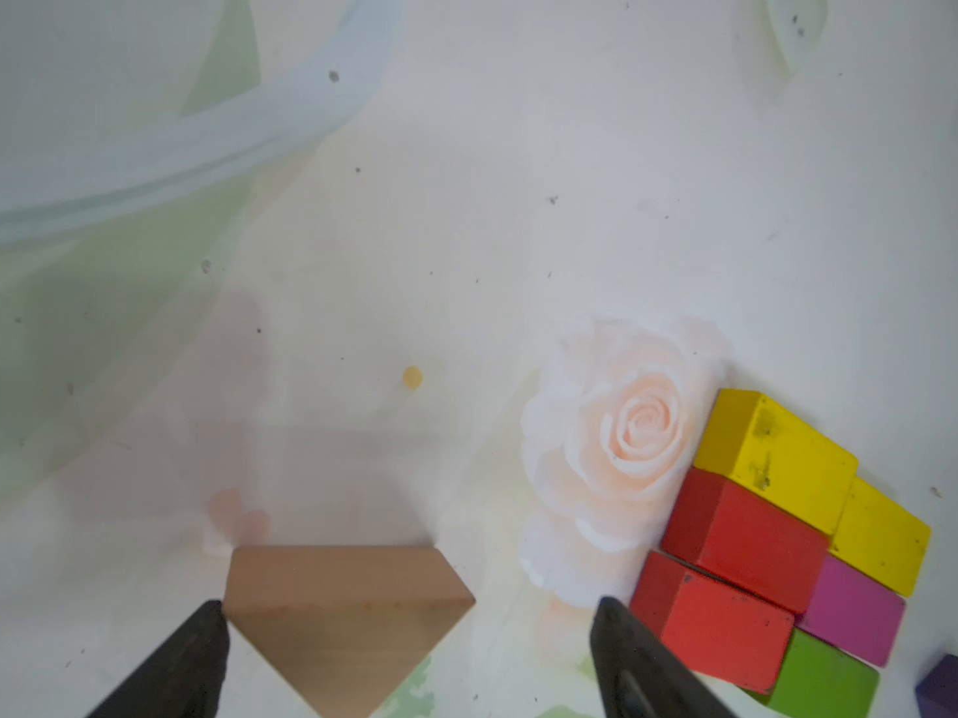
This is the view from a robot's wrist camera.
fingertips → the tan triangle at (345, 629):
16 mm
